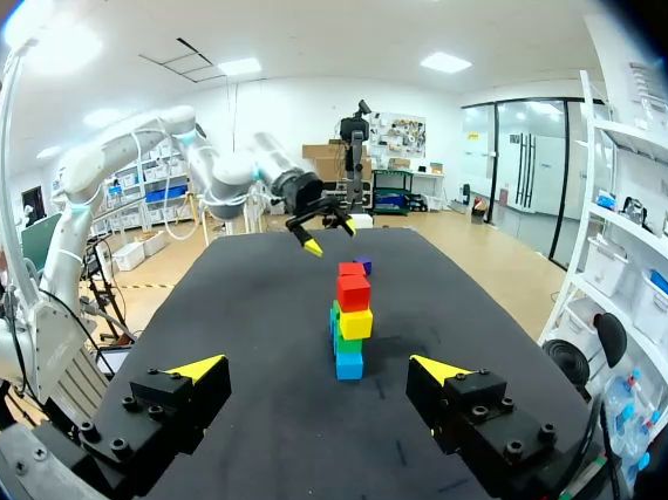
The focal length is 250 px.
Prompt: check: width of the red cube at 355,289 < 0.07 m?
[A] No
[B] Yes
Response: [B]

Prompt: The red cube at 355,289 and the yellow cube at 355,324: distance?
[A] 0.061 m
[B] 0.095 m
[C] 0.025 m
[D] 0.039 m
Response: [D]

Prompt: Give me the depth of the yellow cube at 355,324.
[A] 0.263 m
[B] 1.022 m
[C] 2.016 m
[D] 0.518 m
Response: [A]

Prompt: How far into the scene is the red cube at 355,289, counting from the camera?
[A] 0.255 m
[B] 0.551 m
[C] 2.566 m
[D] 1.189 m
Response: [A]

